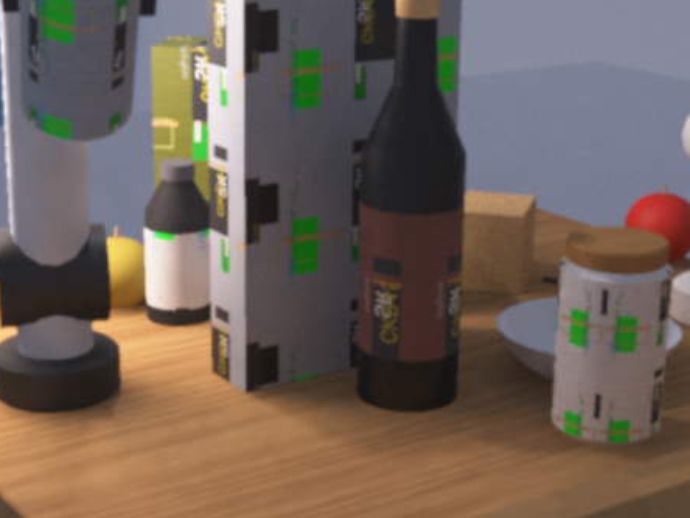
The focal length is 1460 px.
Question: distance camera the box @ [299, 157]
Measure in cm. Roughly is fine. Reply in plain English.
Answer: The box @ [299, 157] is at a depth of 108 cm.

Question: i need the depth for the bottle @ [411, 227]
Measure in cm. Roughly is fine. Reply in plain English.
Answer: The bottle @ [411, 227] has a depth from the camera of 103 cm.

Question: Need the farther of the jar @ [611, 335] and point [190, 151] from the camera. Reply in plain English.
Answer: Of the two, the jar @ [611, 335] and point [190, 151], the farther is point [190, 151].

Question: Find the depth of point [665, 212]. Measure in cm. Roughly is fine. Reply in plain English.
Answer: Seen from the camera, point [665, 212] lies at a depth of 141 cm.

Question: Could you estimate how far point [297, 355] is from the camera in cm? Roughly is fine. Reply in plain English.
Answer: Looking through the camera, point [297, 355] is about 112 cm away.

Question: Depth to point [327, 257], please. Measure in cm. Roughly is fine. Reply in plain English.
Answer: The camera sees point [327, 257] at a depth of 111 cm.

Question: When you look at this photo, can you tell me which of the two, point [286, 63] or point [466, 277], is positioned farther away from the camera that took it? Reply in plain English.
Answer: Seen from the camera, of point [286, 63] and point [466, 277] the further one is point [466, 277].

